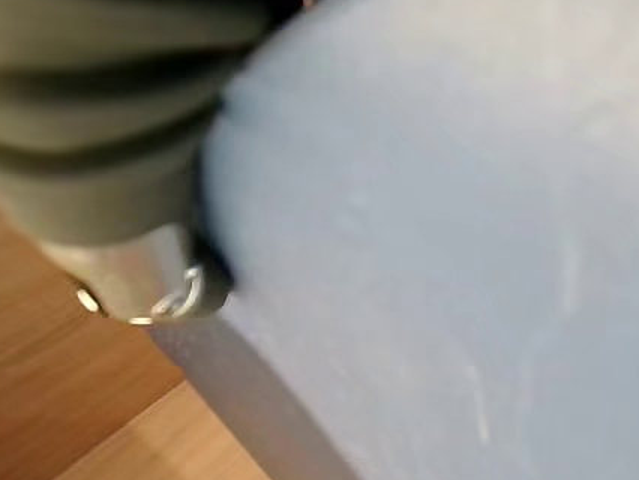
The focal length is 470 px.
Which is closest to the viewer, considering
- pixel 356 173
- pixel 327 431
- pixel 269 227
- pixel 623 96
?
pixel 623 96

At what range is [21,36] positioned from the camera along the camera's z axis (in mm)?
56

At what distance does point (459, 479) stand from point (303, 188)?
0.179 feet

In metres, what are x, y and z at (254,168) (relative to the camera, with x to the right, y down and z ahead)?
(-0.010, -0.011, 0.078)

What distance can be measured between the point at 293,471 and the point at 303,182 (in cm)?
10.4

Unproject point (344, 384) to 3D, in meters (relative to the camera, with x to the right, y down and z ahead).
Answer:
(0.005, 0.029, 0.092)

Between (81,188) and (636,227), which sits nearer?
(636,227)

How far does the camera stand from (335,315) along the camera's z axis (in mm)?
84

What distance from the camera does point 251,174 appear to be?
7.9cm

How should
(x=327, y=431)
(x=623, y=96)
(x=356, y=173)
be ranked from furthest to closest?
(x=327, y=431) → (x=356, y=173) → (x=623, y=96)

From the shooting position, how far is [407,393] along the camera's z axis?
7.6 centimetres

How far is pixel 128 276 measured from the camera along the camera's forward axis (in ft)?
0.303

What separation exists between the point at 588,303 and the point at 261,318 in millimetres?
72

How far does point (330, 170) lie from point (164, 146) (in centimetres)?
2.7

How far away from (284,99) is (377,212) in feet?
0.065

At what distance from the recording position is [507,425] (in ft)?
0.205

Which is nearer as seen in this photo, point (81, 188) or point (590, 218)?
point (590, 218)

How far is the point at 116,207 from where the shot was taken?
80 millimetres

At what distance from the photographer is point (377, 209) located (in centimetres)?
6.2

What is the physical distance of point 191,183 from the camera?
0.282 feet

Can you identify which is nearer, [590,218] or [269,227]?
[590,218]

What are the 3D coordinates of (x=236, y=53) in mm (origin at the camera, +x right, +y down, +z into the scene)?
(-11, -26, 69)
